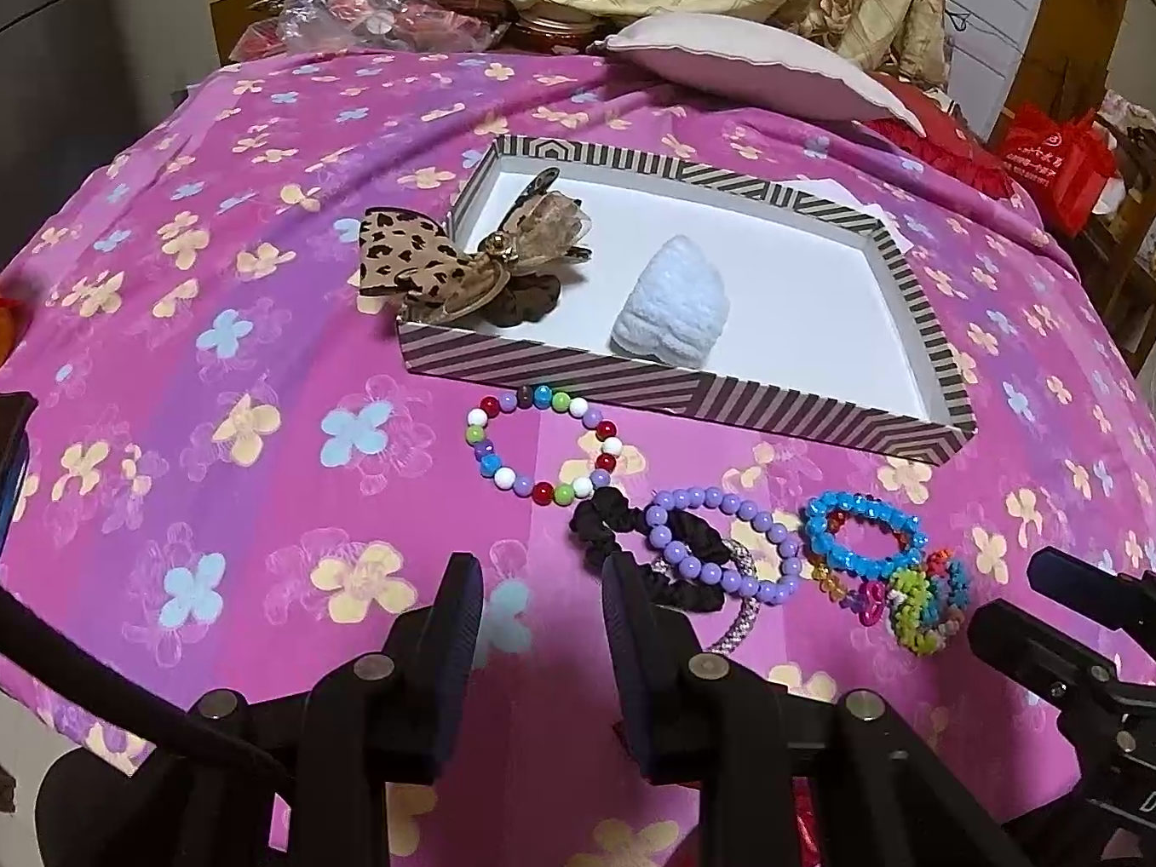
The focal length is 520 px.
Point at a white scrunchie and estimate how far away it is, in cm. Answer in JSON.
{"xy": [672, 301], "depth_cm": 24.9}
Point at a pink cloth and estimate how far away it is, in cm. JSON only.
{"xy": [220, 338], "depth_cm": 27.7}
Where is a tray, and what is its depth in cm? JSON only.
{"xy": [681, 395], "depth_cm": 24.9}
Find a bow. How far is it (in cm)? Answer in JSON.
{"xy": [459, 258], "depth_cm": 25.3}
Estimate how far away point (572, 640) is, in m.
0.20
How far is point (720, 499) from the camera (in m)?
0.23
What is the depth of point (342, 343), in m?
0.28
